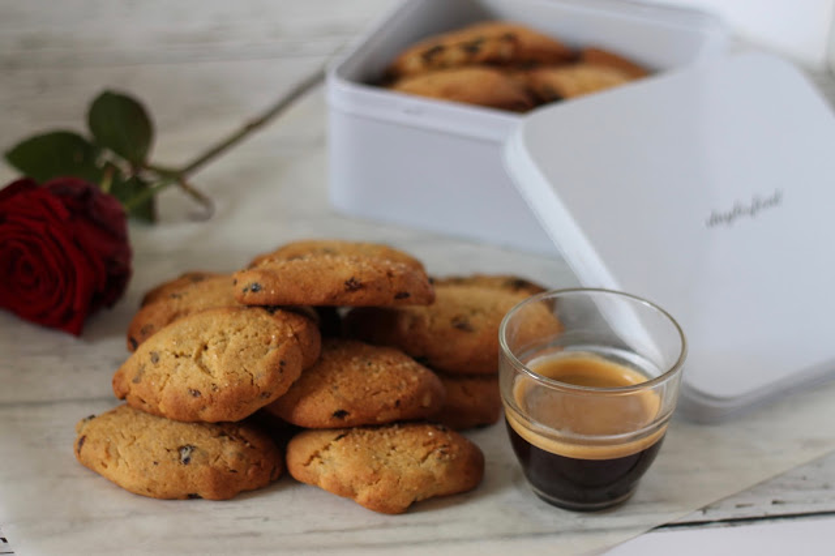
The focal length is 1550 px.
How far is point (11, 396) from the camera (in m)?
0.602
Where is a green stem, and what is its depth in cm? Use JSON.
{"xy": [221, 148], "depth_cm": 77.8}
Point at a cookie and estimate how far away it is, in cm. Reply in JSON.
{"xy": [444, 326], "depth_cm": 57.7}
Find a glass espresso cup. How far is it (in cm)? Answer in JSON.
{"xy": [587, 390], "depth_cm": 50.7}
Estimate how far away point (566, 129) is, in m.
0.639
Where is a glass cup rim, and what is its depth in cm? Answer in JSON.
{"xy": [592, 389], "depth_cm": 50.5}
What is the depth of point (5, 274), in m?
0.633
